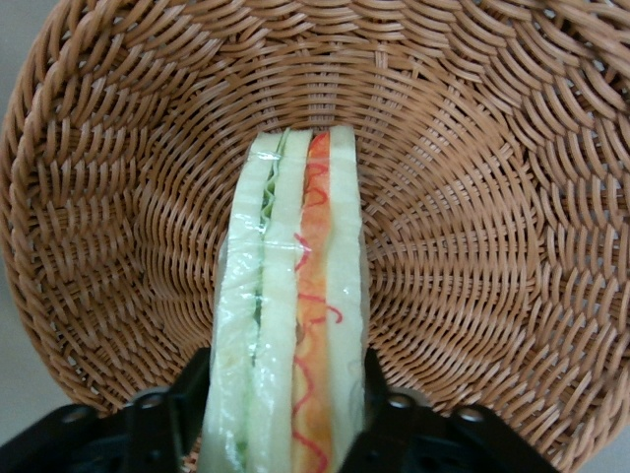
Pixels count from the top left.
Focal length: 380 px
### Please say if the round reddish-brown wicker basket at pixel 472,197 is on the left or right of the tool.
From what I can see, right.

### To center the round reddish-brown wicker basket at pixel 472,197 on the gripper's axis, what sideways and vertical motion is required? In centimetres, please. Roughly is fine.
It's 9 cm to the right and 7 cm up in the gripper's frame.

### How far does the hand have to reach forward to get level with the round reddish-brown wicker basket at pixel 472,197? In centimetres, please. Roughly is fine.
Close to 3 cm.

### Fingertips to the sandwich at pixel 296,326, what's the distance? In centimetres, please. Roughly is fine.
It measures 5 cm.

